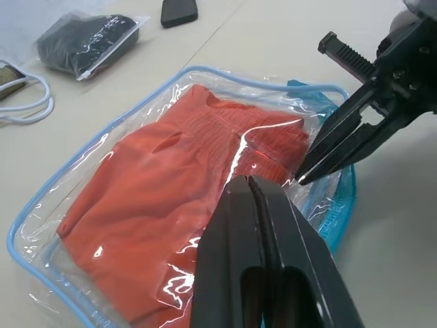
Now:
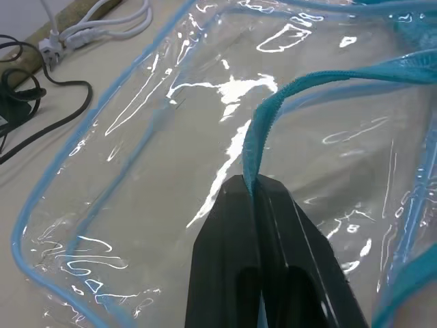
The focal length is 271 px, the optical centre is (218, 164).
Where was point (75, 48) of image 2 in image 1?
out of view
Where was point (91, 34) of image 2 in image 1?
out of view
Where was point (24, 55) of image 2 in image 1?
out of view
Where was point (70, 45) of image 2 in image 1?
out of view
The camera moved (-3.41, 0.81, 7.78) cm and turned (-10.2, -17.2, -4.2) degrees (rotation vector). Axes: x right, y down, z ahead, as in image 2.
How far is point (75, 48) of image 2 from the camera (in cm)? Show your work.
In image 1: out of view, so can't triangulate
Depth ≈ 38.3 cm
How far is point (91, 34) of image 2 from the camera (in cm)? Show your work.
In image 1: out of view, so can't triangulate
Depth ≈ 36.5 cm
